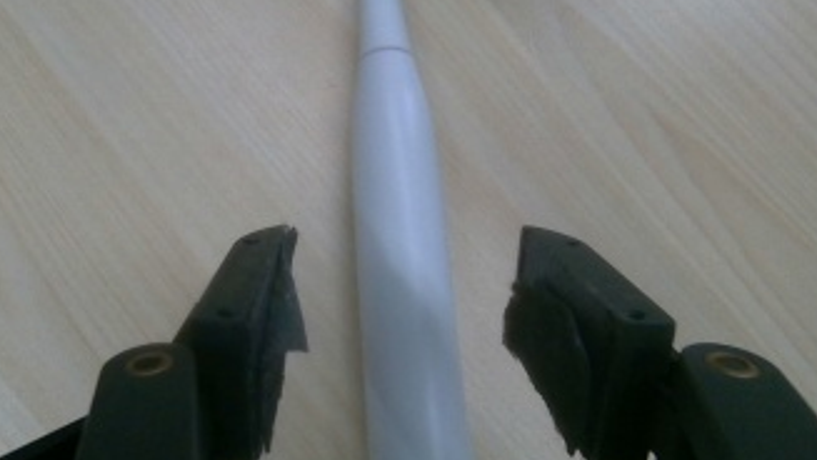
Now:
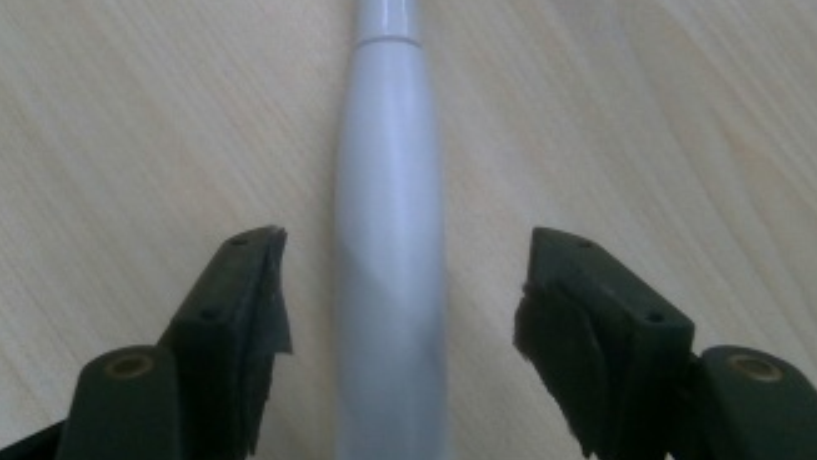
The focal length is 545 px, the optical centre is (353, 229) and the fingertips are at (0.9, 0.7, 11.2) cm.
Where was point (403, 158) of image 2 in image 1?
[406, 145]
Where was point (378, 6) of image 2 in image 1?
[376, 20]
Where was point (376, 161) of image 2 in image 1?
[384, 148]
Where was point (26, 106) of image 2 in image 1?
[92, 117]
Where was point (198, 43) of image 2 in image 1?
[231, 64]
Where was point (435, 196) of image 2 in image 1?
[435, 178]
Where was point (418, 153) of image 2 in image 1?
[418, 141]
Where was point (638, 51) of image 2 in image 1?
[582, 62]
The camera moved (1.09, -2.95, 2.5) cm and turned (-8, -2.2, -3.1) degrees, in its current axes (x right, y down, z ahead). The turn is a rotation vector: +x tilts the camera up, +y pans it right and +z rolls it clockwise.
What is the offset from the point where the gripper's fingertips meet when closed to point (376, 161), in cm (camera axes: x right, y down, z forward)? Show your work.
In image 1: (384, 148)
Lens distortion: small
Corrected for the turn = (384, 148) rotated by (8, 2.2, 3.1) degrees = (413, 70)
Disparity in y = 70 − 161 = -91 px
Pixels from centre = 70 − 229 = -159 px
Depth = (focal length × move down − pixels from centre × move ahead) / disparity = (545 × (-2.95) − (-159) × 2.5) / (-91) = (-1607.75 − (-397.5)) / (-91) = -1210.25 / (-91) = 13.3 cm
Right of the camera = (x − centre x) × depth / focal length = (376 − 353) × 13.3 / 545 = 0.6 cm
Down from the camera = (y − centre y) × depth / focal length = (161 − 229) × 13.3 / 545 = -1.7 cm
Offset = (right, down, depth) − fingertips = (0.6, -1.7, 13.3) − (0.9, 0.7, 11.2) = (-0.3, -2.4, 2.1) cm
Would the fingertips close on that exact spot? no
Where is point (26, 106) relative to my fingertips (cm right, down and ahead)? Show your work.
In image 1: (92, 117)
Lens distortion: small
Corrected for the turn = (92, 117) rotated by (8, 2.2, 3.1) degrees = (116, 24)
Disparity in x = 116 − 26 = 90 px
Pixels from centre = 116 − 353 = -237 px
Depth = (focal length × move right − pixels from centre × move ahead) / disparity = (545 × 1.09 − (-237) × 2.5) / 90 = (594.05 − (-592.5)) / 90 = 1186.55 / 90 = 13.2 cm
Right of the camera = (x − centre x) × depth / focal length = (26 − 353) × 13.2 / 545 = -7.9 cm
Down from the camera = (y − centre y) × depth / focal length = (106 − 229) × 13.2 / 545 = -3.0 cm
Offset = (right, down, depth) − fingertips = (-7.9, -3.0, 13.2) − (0.9, 0.7, 11.2) = (-8.8, -3.7, 2.0) cm
Would the fingertips close on that exact spot? no
